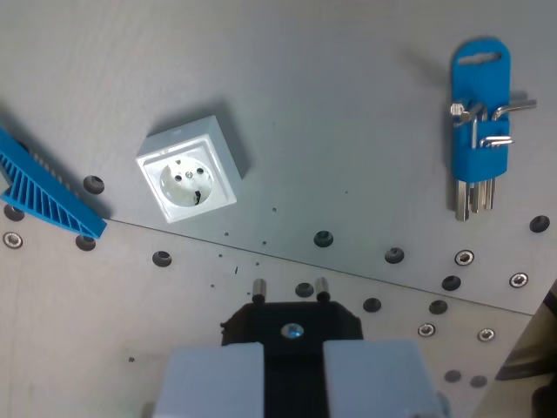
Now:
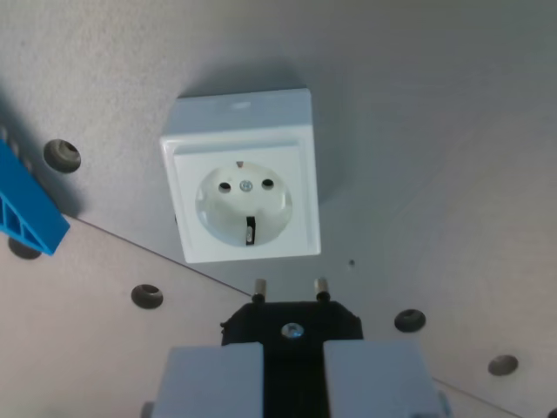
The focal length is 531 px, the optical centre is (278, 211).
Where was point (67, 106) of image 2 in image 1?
[90, 156]
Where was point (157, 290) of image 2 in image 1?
[167, 255]
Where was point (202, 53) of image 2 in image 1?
[152, 110]
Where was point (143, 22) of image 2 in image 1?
[117, 102]
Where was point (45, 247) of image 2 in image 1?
[94, 235]
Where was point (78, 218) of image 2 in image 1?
[111, 218]
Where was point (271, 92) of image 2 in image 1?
[194, 121]
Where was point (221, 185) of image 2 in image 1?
[176, 177]
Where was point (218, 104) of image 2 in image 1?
[165, 135]
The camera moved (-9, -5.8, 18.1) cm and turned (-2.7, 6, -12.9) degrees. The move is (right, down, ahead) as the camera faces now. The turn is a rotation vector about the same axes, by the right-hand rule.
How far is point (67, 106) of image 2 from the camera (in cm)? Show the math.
In image 1: (90, 156)
Lens distortion: small
Without the rotation = (90, 156) rotated by (2.7, -6, 12.9) degrees = (45, 79)
Parallax in y = 79 − 106 = -27 px
Pixels from centre = 79 − 211 = -132 px
Depth = (focal length × move down − pixels from centre × move ahead) ÷ parallax = (531 × (-5.8) − (-132) × 18.1) ÷ (-27) = (-3079.8 − (-2389.2)) ÷ (-27) = -690.6 ÷ (-27) = 25.6 cm
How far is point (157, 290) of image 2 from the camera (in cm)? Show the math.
In image 1: (167, 255)
Lens distortion: small
Without the rotation = (167, 255) rotated by (2.7, -6, 12.9) degrees = (104, 198)
Parallax in y = 198 − 290 = -92 px
Pixels from centre = 198 − 211 = -13 px
Depth = (focal length × move down − pixels from centre × move ahead) ÷ parallax = (531 × (-5.8) − (-13) × 18.1) ÷ (-92) = (-3079.8 − (-235.3)) ÷ (-92) = -2844.5 ÷ (-92) = 30.9 cm
